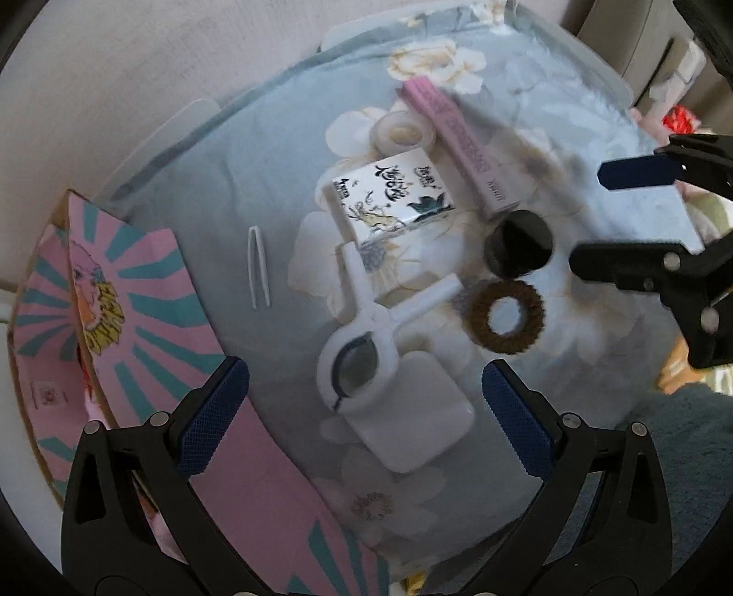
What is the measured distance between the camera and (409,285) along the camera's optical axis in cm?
17.4

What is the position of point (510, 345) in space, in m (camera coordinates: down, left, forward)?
(0.026, -0.092, 0.159)

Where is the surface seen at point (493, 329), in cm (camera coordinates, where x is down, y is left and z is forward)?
(1.5, -8.1, 16.2)

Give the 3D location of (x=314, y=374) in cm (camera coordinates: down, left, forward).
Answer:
(4.3, 3.1, 16.8)

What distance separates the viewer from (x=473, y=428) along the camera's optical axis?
15.4cm

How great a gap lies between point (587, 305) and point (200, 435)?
0.773ft

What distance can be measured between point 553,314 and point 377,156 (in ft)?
0.557

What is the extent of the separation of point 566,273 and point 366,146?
6.91 inches

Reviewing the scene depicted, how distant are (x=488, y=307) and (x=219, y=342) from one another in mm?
178

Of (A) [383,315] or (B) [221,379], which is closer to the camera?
(B) [221,379]

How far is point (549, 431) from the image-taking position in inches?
2.46

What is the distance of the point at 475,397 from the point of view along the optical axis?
0.160m

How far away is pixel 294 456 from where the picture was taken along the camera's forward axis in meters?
0.158

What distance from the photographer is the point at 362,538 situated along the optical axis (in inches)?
5.62

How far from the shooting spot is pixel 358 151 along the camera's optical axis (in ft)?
0.616

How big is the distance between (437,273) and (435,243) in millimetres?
20

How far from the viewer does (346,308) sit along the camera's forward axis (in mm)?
174

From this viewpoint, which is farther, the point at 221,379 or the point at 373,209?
the point at 373,209

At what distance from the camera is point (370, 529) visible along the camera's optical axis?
14.4 cm

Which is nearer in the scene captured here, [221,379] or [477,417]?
[221,379]

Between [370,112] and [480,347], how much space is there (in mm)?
198
